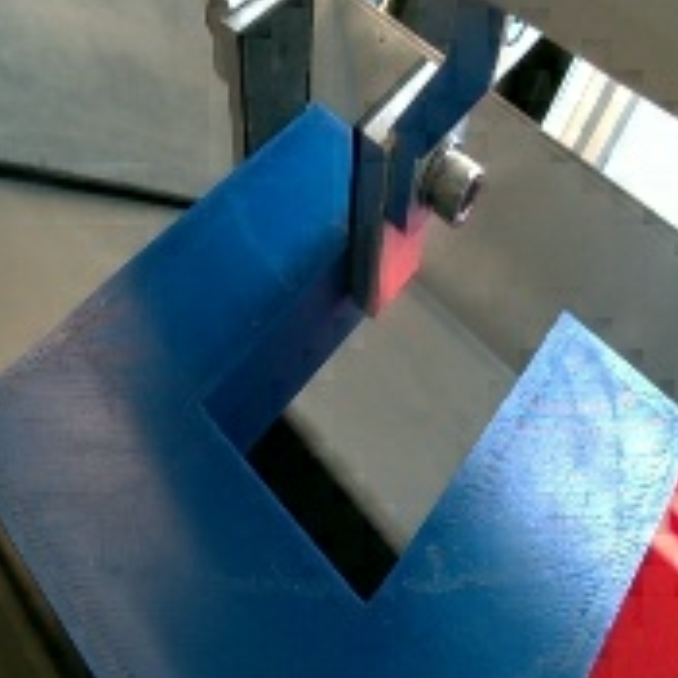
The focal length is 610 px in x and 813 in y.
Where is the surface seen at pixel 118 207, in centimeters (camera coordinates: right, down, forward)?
(-12.1, -5.4, 32.4)

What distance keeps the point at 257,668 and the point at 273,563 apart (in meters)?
0.019

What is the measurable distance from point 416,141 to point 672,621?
16.7 centimetres

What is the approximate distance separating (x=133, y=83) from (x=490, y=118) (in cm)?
34.5

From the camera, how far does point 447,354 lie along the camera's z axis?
1.559 ft

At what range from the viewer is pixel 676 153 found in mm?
587

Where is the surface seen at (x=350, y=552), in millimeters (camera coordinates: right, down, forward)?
(3, 38, 145)

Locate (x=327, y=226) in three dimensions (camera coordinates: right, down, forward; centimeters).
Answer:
(-0.4, -2.7, 19.3)

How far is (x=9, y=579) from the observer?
11.3cm

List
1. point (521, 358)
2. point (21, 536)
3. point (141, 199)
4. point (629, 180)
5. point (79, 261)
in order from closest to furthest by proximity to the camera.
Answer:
point (21, 536) → point (79, 261) → point (141, 199) → point (521, 358) → point (629, 180)

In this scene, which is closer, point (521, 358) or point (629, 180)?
point (521, 358)

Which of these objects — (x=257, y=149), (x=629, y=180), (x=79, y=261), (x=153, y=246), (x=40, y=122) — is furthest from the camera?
(x=629, y=180)

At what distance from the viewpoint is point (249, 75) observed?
0.191m

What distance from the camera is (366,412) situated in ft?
1.037

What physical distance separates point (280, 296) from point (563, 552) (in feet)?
0.299

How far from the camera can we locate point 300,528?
14.7 cm

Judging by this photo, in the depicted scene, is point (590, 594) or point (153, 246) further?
point (153, 246)

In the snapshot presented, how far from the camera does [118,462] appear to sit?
0.149 metres

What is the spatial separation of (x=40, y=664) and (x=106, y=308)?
9.8 cm

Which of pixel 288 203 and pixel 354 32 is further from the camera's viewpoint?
pixel 354 32

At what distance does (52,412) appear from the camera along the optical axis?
15.3 cm

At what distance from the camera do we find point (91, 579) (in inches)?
5.29

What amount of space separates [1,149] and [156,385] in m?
0.169
